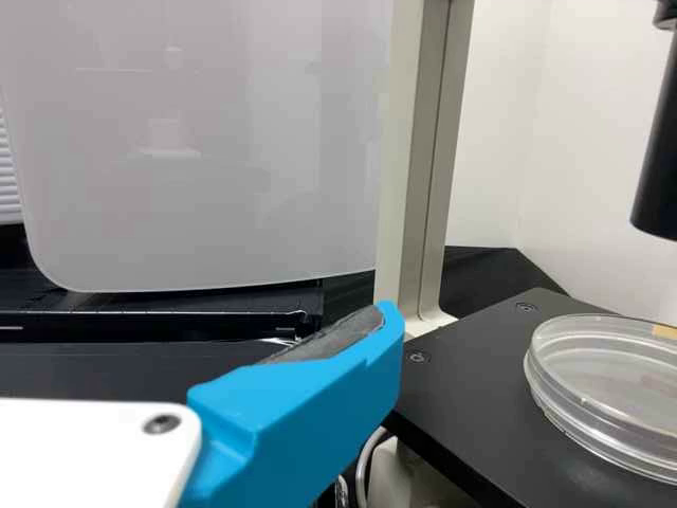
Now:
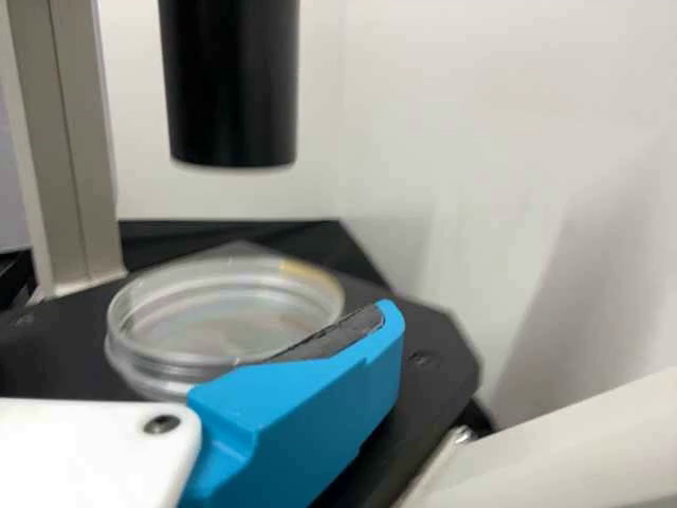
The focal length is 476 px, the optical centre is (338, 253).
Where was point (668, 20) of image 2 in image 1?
out of view
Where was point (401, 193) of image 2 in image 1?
[613, 232]
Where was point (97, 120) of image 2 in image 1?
[447, 178]
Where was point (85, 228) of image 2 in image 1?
[422, 272]
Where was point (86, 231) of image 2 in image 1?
[422, 275]
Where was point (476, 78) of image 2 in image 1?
out of view
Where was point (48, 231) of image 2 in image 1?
[400, 275]
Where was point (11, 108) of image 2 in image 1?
[393, 170]
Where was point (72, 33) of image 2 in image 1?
[447, 104]
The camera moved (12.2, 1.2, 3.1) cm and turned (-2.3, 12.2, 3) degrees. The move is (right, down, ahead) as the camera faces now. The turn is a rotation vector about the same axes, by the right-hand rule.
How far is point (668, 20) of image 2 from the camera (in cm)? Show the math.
In image 1: out of view, so can't triangulate
Estimated depth ≈ 27.5 cm
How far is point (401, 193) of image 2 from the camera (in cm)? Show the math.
In image 1: (613, 232)
Lens distortion: small
With the camera's turn undone = (613, 232) rotated by (2.3, -12.2, -3) degrees = (490, 205)
Parallax in x = 490 − 401 = 89 px
Pixels from centre = 490 − 338 = 152 px
Depth = (focal length × move right − pixels from centre × move ahead) ÷ parallax = (476 × 12.2 − 152 × 3.1) ÷ 89 = (5807.2 − 471.2) ÷ 89 = 5336 ÷ 89 = 60.0 cm
